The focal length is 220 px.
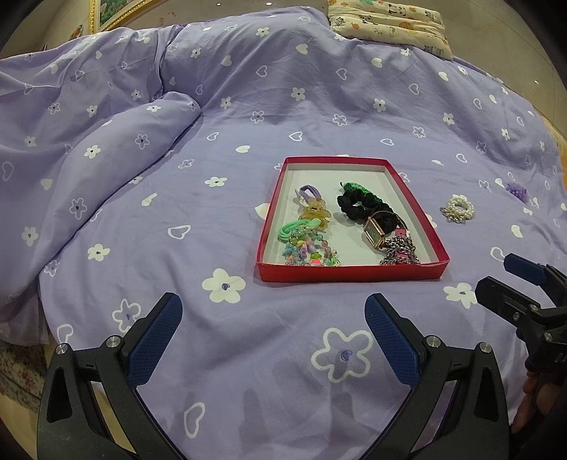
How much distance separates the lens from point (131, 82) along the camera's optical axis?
1.768ft

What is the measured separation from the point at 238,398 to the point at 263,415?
0.02 meters

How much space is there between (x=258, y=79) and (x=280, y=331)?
2.181ft

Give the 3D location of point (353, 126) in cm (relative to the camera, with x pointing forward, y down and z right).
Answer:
(52.4, -29.2, 22.0)

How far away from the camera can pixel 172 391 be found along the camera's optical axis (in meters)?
0.14

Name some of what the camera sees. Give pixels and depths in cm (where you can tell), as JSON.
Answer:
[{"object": "silver chain", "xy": [400, 252]}, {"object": "purple hair tie", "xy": [516, 191]}, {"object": "gold watch", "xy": [375, 232], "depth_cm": 24.2}, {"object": "black scrunchie", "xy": [354, 206], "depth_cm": 29.9}, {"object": "red tray", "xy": [349, 274], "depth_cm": 20.0}, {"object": "pearl bracelet", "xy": [458, 208]}]

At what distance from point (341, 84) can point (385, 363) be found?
2.128 feet

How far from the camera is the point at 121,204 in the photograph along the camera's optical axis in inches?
14.74

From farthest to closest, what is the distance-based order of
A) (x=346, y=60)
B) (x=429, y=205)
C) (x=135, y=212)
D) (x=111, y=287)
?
(x=346, y=60) > (x=135, y=212) > (x=429, y=205) > (x=111, y=287)

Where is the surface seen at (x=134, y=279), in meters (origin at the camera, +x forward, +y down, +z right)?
(0.233, 0.059, -0.176)

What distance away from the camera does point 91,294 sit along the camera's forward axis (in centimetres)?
21.2

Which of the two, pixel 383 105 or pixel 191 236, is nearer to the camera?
pixel 191 236

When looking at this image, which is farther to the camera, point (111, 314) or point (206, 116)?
point (206, 116)

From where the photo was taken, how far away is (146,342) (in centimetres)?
6.8

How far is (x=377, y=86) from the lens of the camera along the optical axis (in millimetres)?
485

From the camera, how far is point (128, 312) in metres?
0.20

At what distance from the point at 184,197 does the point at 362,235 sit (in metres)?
0.31

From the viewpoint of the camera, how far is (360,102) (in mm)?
506
